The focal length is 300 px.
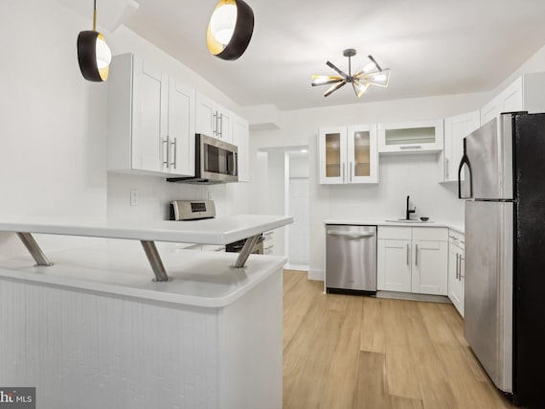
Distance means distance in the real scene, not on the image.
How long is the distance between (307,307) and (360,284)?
82 centimetres

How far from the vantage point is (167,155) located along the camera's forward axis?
93.8 inches

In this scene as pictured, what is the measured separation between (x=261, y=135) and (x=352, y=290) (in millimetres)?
2758

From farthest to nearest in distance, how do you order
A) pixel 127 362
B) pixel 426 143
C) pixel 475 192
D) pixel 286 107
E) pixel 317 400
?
pixel 286 107 → pixel 426 143 → pixel 475 192 → pixel 317 400 → pixel 127 362

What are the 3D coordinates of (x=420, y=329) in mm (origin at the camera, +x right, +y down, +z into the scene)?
(1407, 1180, 2836)

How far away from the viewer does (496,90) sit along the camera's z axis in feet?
12.2

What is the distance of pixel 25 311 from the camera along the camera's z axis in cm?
129

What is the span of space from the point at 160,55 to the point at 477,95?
387 cm

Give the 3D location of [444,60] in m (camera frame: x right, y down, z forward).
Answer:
(1.74, -1.45, 3.01)

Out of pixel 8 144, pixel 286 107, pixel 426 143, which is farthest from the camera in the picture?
pixel 286 107

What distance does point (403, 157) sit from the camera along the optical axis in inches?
166

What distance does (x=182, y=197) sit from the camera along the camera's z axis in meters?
3.11

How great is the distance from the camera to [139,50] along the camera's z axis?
2550 millimetres

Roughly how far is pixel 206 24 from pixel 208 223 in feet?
6.77

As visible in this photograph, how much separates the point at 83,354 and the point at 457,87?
4.48 meters

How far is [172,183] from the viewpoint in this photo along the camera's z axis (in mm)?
2954

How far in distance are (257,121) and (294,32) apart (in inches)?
82.6

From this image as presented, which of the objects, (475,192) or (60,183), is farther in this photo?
(475,192)

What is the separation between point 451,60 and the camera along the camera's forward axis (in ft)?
9.87

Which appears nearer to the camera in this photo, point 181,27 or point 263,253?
point 181,27

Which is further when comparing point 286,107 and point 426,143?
point 286,107

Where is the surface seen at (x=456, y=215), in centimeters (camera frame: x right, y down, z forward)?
(246, 15, 400)

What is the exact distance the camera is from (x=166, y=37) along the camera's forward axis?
2.60m
